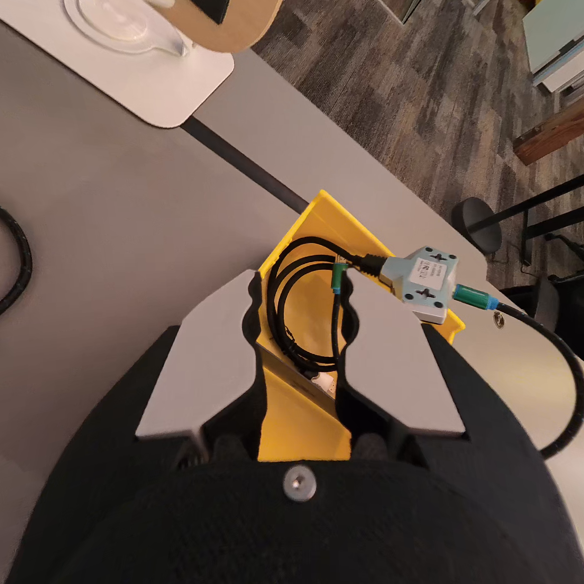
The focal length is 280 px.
Q1. the depth at pixel x=208, y=372?
A1. 7.8 cm

Q2. What's the camera depth reading for pixel x=441, y=391?
A2. 7.0 cm

Q3. Estimate the distance that separates pixel x=349, y=175 and pixel x=191, y=214.
A3. 24.1 cm

Q4. Give me the range from the camera to pixel x=191, y=214.
A4. 30.4 cm

Q5. Depth to pixel x=217, y=79, please.
A5. 34.8 cm

Q6. What is the distance between the camera and pixel x=552, y=120?
A6. 201.0 cm

